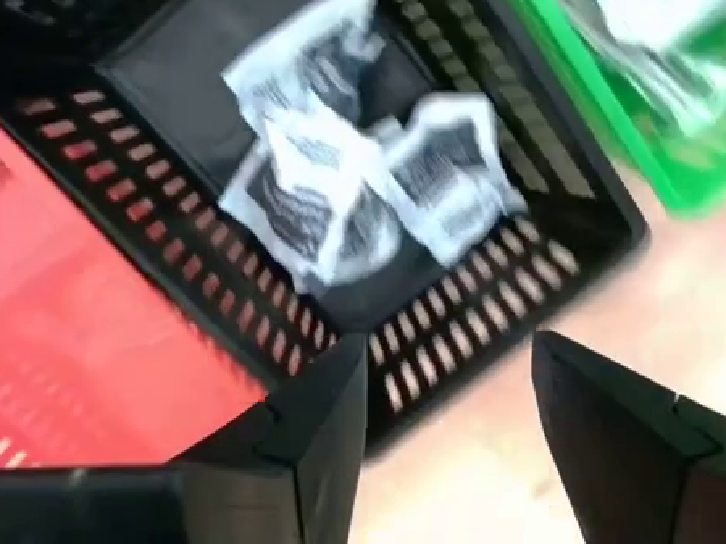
For the TCP to aim directly at the black bin at (26, 28), the required in-plane correction is 10.1 centimeters to the left and 6.5 centimeters up.
Ignoring sideways offset, the small packet at (446, 188) is ahead of the fingertips along the tool axis by 8.1 centimeters.
Along the gripper's pointing direction, the black bin at (26, 28) lies ahead of the fingertips by 4.0 centimeters.
